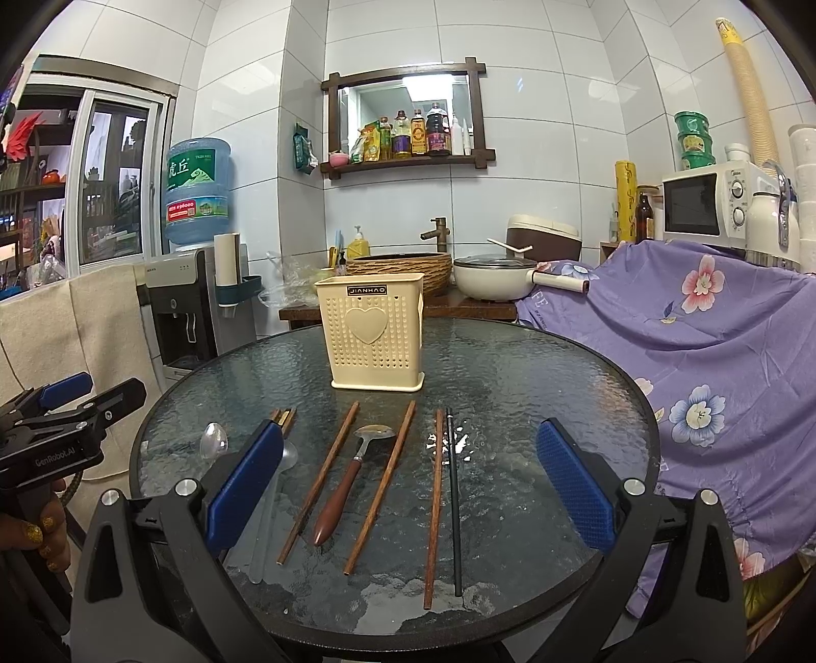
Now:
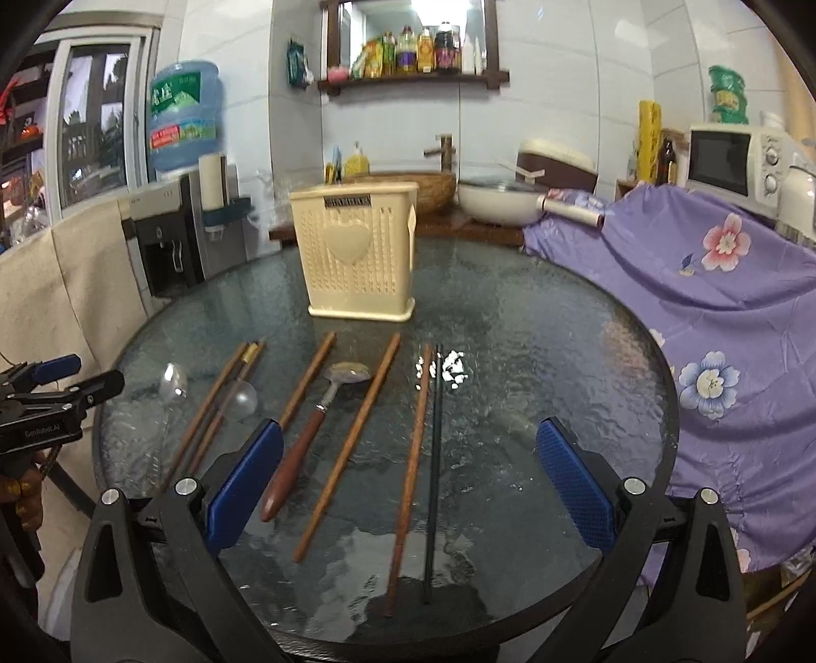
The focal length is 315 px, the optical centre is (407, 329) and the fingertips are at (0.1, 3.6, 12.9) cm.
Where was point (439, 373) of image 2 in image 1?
[451, 430]
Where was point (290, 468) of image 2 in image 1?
[335, 505]
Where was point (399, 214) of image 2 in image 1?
[410, 300]
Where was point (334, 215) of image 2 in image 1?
[355, 301]
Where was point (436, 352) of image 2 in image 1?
[446, 414]
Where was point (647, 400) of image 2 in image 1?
[630, 434]
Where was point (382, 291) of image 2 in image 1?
[397, 367]
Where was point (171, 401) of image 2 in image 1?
[213, 454]
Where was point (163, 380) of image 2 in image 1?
[204, 436]
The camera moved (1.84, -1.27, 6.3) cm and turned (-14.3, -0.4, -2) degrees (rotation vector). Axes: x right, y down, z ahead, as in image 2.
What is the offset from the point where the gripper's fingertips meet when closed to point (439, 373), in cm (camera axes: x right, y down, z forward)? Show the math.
Same point in image 1: (451, 430)
Lens distortion: too large to triangulate
Estimated depth: about 29.4 cm
Right of the camera = (x - centre x) * depth / focal length = (439 - 407) * 29.4 / 315 = 3.0 cm
Down from the camera = (y - centre y) * depth / focal length = (373 - 329) * 29.4 / 315 = 4.1 cm
From the fingertips = (right, down, depth) - fingertips = (3.0, 4.1, 29.4) - (0.1, 3.6, 12.9) = (2.9, 0.5, 16.5) cm
Between the fingers? no
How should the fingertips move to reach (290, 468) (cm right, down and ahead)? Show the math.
Same point in image 1: (335, 505)
Lens distortion: too large to triangulate
Estimated depth: about 18.1 cm
Right of the camera: about -7.6 cm
Down from the camera: about 9.1 cm
From the fingertips = (right, down, depth) - fingertips = (-7.6, 9.1, 18.1) - (0.1, 3.6, 12.9) = (-7.7, 5.5, 5.2) cm
Between the fingers? no
